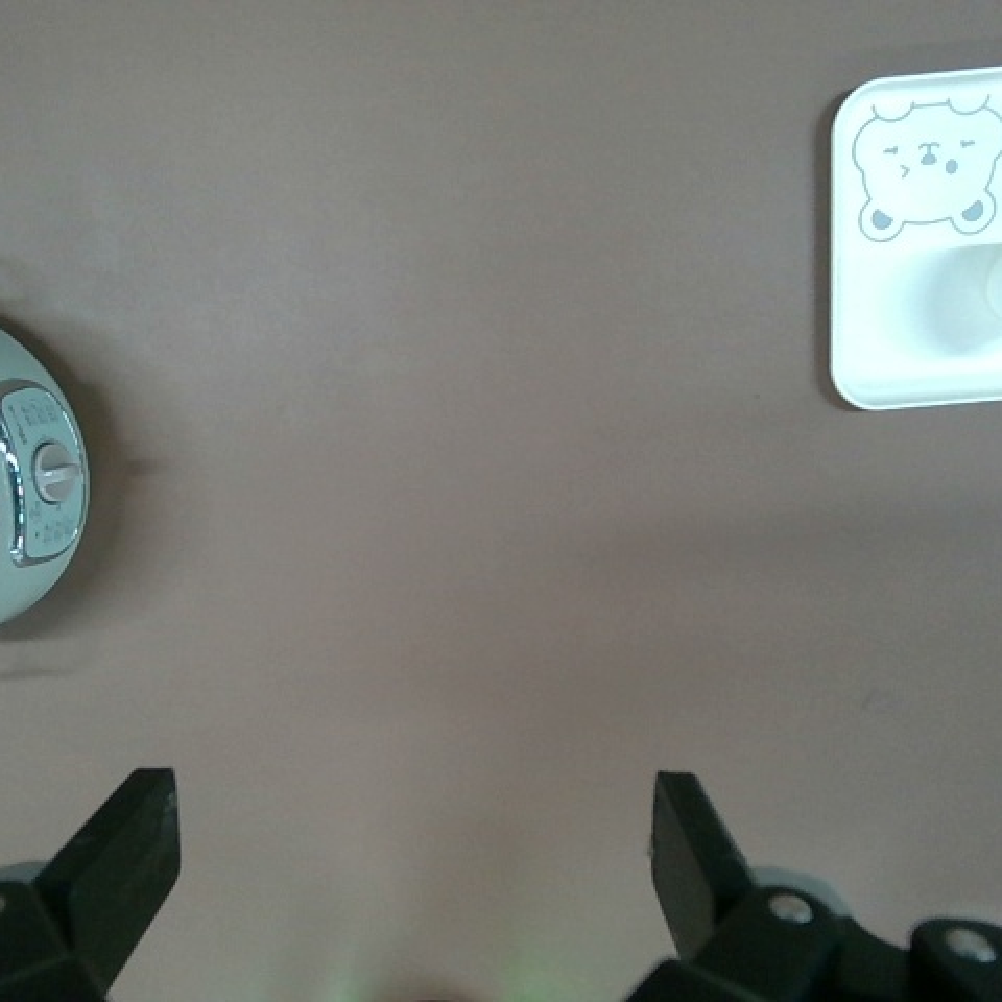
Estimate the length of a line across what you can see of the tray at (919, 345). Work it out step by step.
True size ≈ 22.1 cm
Edge pixels: (979, 69), (979, 399)
Apparent size = 399 - 69 = 330 px
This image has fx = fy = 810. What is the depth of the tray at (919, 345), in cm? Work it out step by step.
Depth = focal length * true size / apparent size = 810 * 22.1 / 330 = 54.2 cm
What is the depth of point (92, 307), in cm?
59.3
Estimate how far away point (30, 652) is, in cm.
64.8
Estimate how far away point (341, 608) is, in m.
0.632
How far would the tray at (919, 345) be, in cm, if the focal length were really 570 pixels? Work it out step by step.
Depth = focal length * true size / apparent size = 570 * 22.1 / 330 = 38.2 cm
